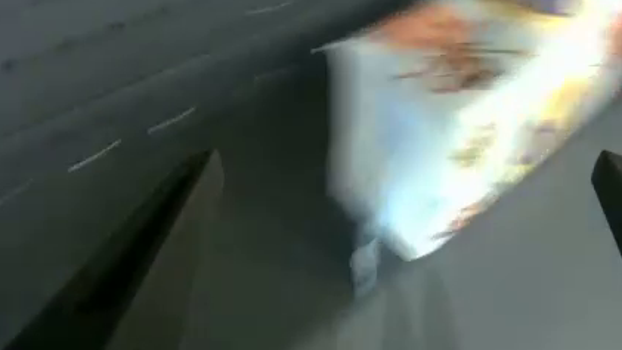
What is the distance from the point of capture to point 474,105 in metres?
0.20

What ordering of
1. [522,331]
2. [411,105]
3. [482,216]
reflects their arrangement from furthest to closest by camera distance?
[482,216] > [522,331] > [411,105]

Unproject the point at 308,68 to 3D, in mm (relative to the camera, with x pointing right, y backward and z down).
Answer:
(-1, -363, -78)

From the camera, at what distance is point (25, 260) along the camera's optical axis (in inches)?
11.50

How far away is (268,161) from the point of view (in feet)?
1.06

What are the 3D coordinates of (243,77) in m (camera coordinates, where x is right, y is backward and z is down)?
(-0.044, -0.338, -0.066)

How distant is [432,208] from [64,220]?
21.7 cm

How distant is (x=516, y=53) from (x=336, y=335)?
0.536 ft

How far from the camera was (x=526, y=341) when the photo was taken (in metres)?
0.23

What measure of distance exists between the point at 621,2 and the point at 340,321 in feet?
0.77

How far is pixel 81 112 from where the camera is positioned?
0.29m

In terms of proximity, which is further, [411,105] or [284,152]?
[284,152]

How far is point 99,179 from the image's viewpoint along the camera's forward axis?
32.0cm

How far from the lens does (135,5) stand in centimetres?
26.8

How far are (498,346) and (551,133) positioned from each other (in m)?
0.14

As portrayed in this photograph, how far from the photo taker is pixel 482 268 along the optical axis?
0.850ft

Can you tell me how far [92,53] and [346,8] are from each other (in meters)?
0.17

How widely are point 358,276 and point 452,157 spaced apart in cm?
9.4

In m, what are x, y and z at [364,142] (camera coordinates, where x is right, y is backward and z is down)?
(0.026, -0.223, -0.015)

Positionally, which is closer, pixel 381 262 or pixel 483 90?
pixel 483 90

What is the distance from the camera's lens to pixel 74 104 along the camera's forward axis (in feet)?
0.93

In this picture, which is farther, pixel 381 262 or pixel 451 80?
pixel 381 262

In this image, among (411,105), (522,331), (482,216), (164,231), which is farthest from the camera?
(482,216)
